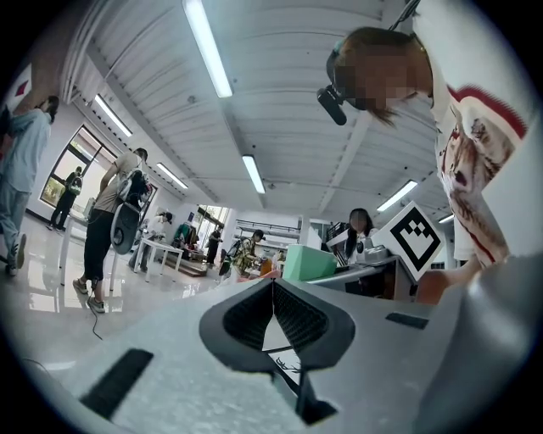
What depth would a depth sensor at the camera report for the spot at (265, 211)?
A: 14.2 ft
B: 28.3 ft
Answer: A
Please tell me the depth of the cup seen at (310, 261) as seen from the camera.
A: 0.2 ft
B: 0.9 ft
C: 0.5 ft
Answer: C
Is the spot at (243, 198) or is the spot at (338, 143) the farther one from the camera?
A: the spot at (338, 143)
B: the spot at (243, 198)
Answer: B
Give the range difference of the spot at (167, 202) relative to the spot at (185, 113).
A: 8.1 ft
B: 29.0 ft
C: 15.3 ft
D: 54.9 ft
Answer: A
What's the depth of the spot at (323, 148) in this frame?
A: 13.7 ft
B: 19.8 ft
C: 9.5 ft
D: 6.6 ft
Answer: D
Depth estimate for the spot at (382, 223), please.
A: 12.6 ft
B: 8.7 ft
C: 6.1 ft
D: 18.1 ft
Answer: A
